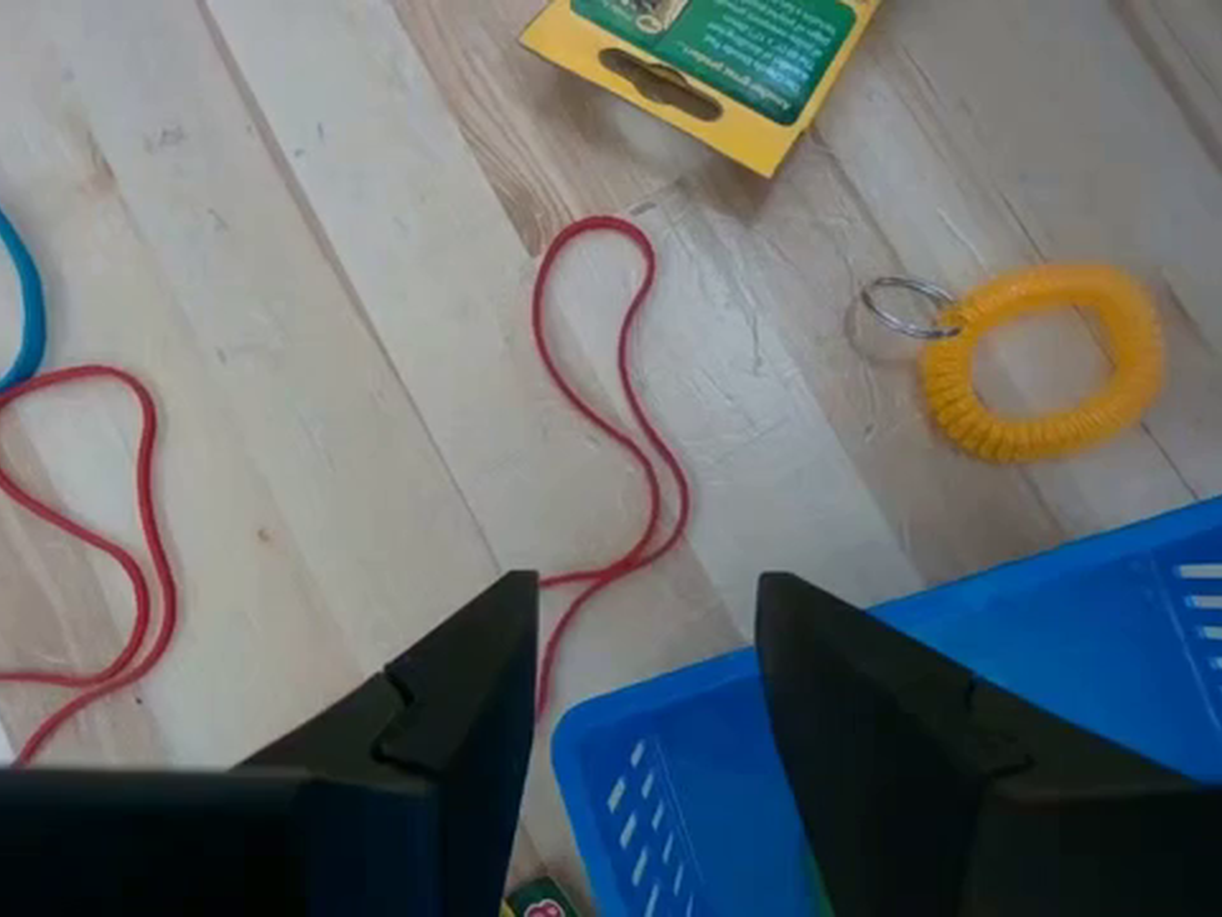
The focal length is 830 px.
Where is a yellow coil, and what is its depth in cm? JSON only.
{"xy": [1098, 289], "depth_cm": 19.6}
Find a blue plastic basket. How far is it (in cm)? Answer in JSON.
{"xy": [1185, 632], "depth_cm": 18.9}
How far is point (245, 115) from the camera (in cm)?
22.0
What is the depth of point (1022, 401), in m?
0.20
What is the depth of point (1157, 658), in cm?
19.0
